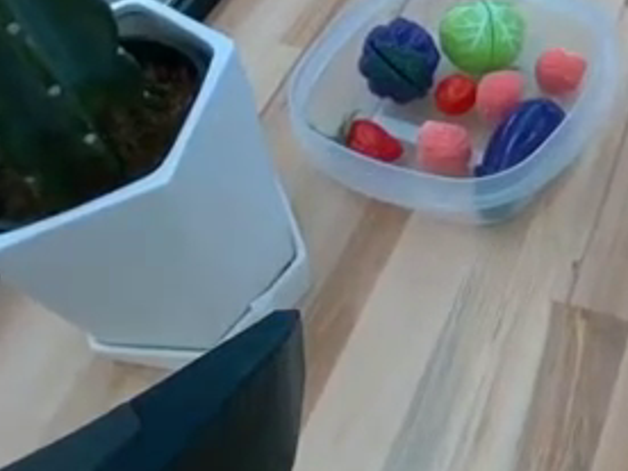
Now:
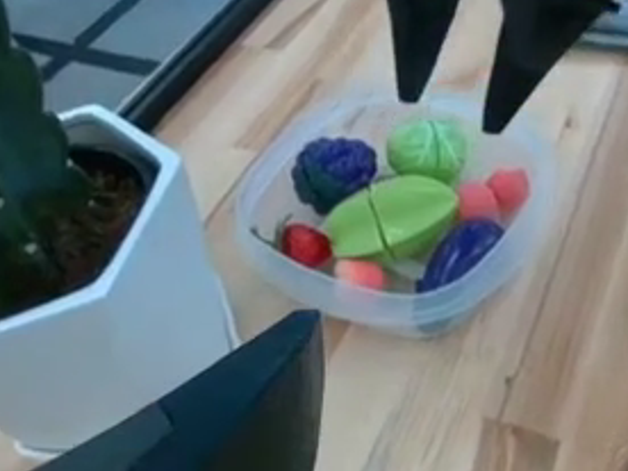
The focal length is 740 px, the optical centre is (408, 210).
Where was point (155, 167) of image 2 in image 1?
[208, 54]
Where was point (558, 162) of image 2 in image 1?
[620, 41]
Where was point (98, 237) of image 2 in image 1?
[156, 128]
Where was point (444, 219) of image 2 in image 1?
[502, 104]
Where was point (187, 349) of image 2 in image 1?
[251, 240]
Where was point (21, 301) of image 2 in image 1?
[85, 193]
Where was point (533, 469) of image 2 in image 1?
[605, 350]
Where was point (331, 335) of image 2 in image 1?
[391, 226]
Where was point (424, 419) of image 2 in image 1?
[490, 305]
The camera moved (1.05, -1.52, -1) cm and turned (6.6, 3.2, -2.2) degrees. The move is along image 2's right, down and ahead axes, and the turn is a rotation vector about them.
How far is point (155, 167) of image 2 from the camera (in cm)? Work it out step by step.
Match in image 1: (208, 54)
Lens distortion: small
Corrected for the turn = (208, 54) rotated by (-6.6, -3.2, 2.2) degrees = (172, 131)
Disparity in y = 131 - 167 = -36 px
Pixels from centre = 131 - 210 = -79 px
Depth = (focal length × move down - pixels from centre × move ahead) / disparity = (740 × (-1.52) - (-79) × (-1)) / (-36) = (-1124.8 - 79) / (-36) = -1203.8 / (-36) = 33.4 cm
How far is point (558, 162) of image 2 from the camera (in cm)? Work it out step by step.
Match in image 1: (620, 41)
Lens distortion: small
Corrected for the turn = (620, 41) rotated by (-6.6, -3.2, 2.2) degrees = (577, 138)
Disparity in y = 138 - 162 = -24 px
Pixels from centre = 138 - 210 = -72 px
Depth = (focal length × move down - pixels from centre × move ahead) / disparity = (740 × (-1.52) - (-72) × (-1)) / (-24) = (-1124.8 - 72) / (-24) = -1196.8 / (-24) = 49.9 cm
